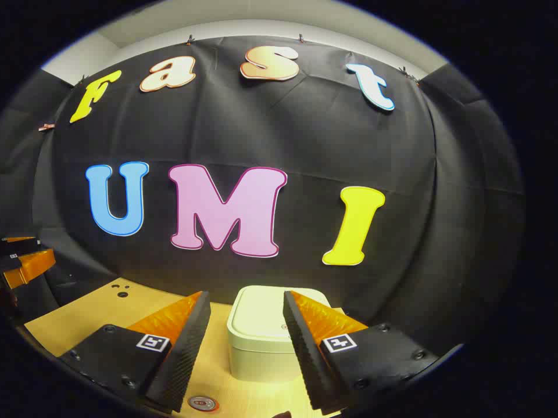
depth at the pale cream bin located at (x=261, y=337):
228 mm
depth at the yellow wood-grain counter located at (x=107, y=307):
386 mm
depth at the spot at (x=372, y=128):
501 mm
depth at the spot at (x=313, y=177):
516 mm
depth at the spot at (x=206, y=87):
436 mm
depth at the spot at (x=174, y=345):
56 mm
